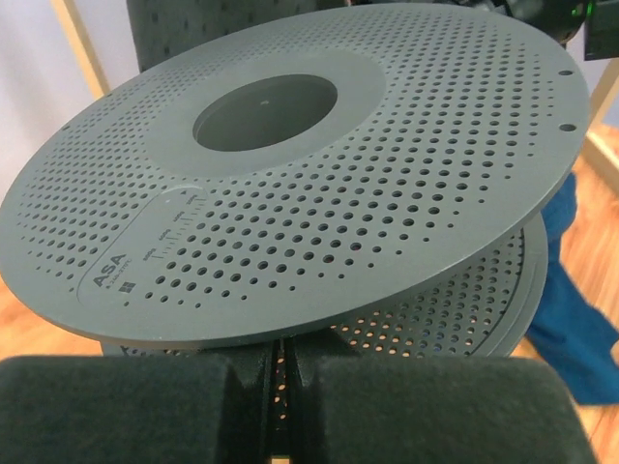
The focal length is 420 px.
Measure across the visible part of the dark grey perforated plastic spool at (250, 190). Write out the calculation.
True size ~ 17.1 cm
Edge pixels: (3, 276), (579, 76)
Apparent size = sqrt((579 - 3)**2 + (276 - 76)**2) = 610 px
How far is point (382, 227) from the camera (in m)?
0.093
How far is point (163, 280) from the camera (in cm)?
10.1
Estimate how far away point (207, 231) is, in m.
0.107
